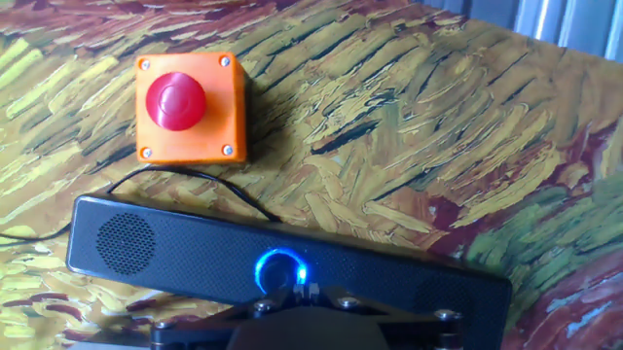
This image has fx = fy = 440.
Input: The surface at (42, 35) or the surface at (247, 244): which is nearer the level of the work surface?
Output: surface at (42, 35)
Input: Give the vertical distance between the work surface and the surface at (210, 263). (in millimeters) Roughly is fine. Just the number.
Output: 52
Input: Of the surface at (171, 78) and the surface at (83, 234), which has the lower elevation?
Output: surface at (83, 234)
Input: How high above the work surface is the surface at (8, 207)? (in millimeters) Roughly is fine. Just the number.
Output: 0
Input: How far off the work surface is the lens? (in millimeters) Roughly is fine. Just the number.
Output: 370
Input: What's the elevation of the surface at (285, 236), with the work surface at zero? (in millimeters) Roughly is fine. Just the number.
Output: 52
